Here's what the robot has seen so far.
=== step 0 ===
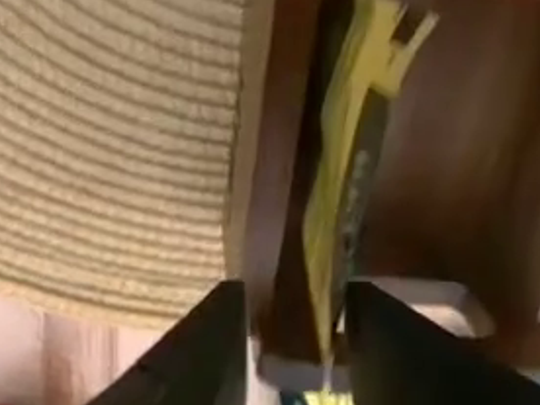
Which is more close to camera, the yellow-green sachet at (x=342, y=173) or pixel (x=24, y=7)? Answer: the yellow-green sachet at (x=342, y=173)
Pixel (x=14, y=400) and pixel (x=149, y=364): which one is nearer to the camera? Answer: pixel (x=149, y=364)
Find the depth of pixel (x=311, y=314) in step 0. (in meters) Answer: 0.13 metres
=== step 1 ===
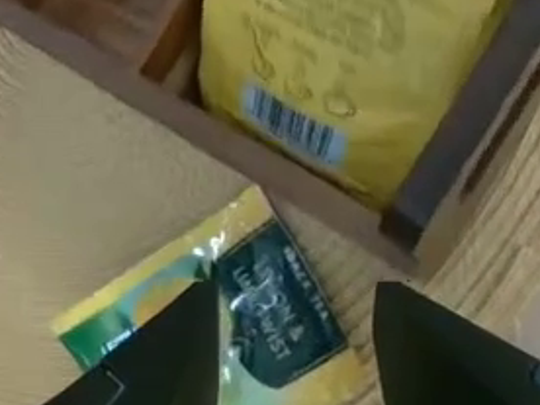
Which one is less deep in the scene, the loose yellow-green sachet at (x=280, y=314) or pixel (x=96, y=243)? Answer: the loose yellow-green sachet at (x=280, y=314)
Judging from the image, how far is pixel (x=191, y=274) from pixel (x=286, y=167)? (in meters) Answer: 0.07 metres
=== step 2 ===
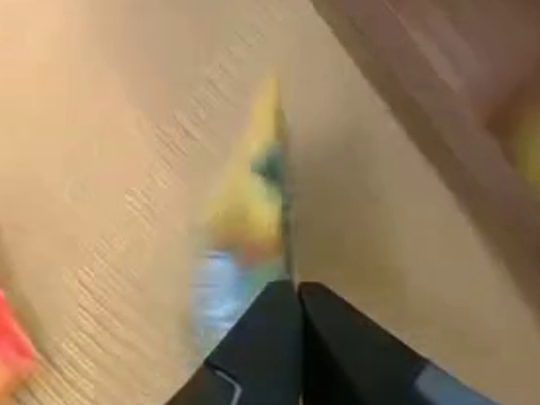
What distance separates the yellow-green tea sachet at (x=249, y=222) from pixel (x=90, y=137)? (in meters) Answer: 0.07 metres
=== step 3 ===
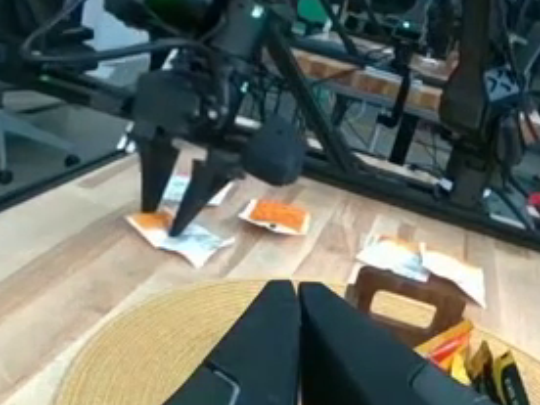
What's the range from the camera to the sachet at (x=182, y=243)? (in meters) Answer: 0.53 metres
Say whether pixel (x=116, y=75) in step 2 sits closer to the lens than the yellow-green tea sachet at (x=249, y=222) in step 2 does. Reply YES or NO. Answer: NO
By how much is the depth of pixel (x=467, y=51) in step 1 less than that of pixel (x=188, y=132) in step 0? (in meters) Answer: 0.05 metres
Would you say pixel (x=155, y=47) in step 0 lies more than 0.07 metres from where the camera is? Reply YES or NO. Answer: YES
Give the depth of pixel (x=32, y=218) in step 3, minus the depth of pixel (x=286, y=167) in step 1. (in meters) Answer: 0.37 metres
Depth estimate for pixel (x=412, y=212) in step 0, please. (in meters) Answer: 0.17 metres
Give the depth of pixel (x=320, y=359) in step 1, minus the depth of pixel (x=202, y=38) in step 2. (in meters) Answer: -0.03 metres
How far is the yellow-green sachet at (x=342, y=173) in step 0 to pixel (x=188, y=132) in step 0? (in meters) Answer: 0.07 metres
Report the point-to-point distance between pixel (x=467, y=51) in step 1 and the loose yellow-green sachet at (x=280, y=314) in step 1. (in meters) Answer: 0.09 metres
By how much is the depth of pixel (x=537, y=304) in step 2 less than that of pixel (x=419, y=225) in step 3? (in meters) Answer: 0.56 metres
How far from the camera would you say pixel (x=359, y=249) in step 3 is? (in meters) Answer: 0.61 metres
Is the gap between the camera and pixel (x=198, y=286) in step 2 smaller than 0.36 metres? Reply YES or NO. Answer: YES
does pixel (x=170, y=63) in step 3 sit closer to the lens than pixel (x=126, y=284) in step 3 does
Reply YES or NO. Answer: NO
